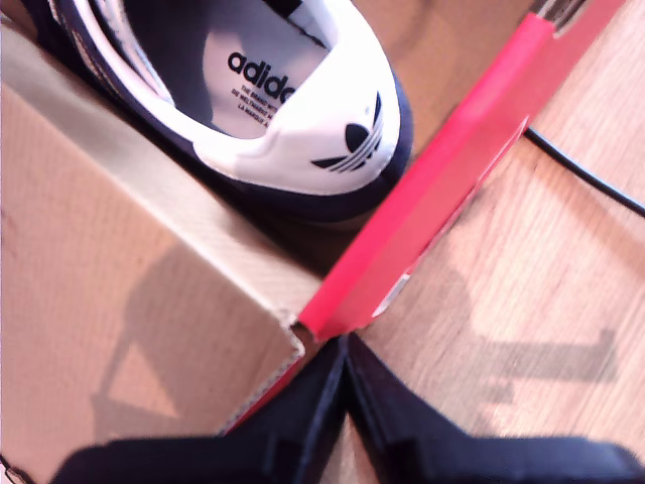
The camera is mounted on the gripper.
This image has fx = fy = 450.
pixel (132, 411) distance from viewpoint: 145 mm
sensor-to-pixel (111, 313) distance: 136 mm
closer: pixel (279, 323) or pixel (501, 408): pixel (279, 323)
